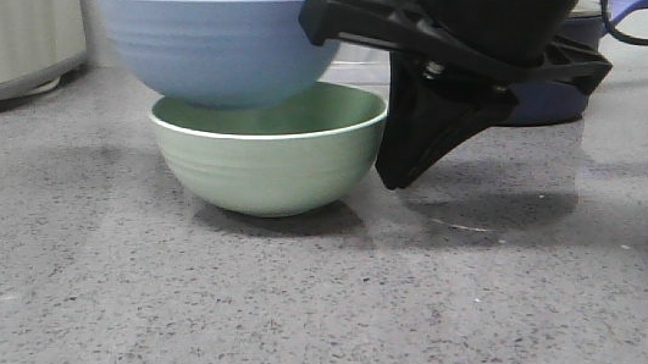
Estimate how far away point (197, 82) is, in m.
0.28
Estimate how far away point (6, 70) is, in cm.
52.2
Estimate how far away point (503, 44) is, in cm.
24.1
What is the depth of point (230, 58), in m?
0.27
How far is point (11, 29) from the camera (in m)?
0.53
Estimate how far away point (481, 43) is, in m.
0.24
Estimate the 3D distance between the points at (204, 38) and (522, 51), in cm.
13.6
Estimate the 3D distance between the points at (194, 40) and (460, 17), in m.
0.12
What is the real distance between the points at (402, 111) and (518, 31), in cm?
7.5
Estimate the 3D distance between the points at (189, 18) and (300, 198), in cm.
9.8
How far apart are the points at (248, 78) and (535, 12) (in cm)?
12.8
